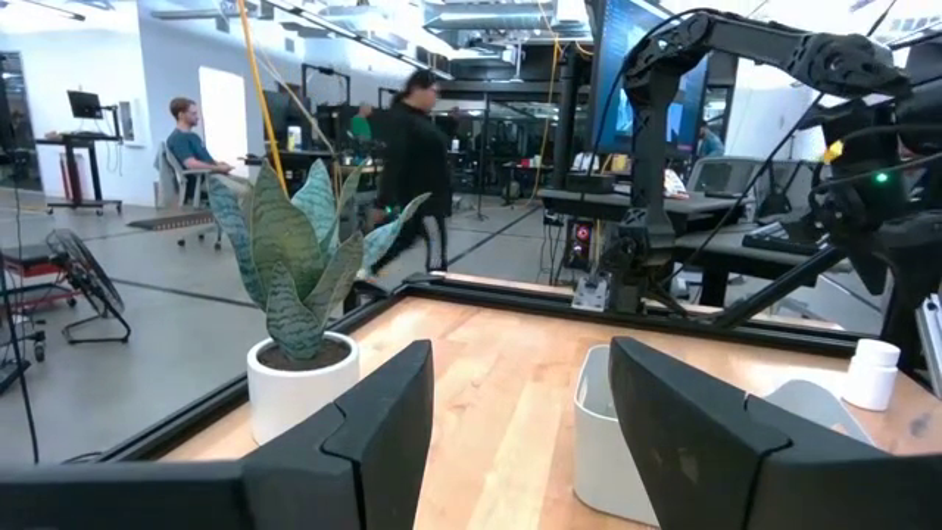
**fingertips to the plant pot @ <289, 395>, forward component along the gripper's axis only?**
22.6 centimetres

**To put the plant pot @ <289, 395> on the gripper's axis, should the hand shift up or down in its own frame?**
down

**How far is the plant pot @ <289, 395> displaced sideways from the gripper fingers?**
left: 16.0 centimetres

